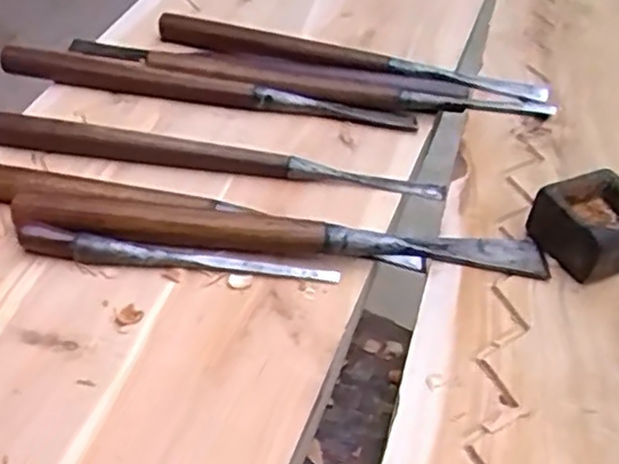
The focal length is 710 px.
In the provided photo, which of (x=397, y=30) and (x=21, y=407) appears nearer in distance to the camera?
(x=21, y=407)

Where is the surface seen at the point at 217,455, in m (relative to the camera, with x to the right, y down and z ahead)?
(-0.034, 0.083, 0.262)

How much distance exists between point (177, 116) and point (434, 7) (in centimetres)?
27.0

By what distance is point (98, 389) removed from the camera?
280mm

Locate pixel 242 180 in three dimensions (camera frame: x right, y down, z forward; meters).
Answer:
(-0.037, -0.028, 0.395)

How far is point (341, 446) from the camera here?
337 millimetres

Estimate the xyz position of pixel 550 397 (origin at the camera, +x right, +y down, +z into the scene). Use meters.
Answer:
(0.098, 0.067, 0.285)

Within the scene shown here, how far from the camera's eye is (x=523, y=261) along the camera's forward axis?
1.114 feet

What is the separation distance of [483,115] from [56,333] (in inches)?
11.26

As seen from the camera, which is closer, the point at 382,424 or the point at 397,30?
the point at 382,424

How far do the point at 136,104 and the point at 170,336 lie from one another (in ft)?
0.611

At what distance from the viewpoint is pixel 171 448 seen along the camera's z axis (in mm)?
265

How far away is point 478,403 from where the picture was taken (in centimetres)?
28.1

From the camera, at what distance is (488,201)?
38.1 centimetres

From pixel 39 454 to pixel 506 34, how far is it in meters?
0.438

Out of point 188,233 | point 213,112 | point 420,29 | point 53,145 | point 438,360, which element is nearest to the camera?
point 438,360

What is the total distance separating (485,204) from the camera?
14.91 inches

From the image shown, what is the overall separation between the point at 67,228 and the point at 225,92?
149mm

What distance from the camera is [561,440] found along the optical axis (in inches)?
10.56

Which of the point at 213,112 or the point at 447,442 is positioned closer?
the point at 447,442

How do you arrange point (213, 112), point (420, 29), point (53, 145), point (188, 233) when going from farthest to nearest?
1. point (420, 29)
2. point (213, 112)
3. point (53, 145)
4. point (188, 233)

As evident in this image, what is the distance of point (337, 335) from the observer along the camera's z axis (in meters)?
0.313
